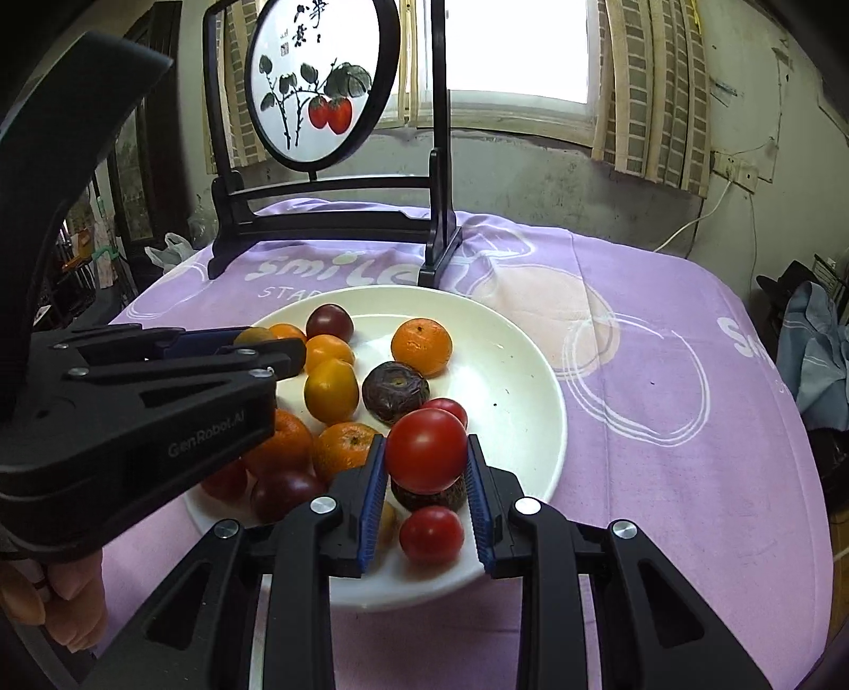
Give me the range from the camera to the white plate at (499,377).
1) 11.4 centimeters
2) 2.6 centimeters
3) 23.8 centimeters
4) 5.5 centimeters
3

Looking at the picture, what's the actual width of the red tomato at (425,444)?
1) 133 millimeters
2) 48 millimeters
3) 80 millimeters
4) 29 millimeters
4

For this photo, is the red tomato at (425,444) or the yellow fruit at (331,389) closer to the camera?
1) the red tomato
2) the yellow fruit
1

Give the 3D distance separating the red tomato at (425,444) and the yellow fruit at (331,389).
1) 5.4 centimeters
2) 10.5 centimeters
2

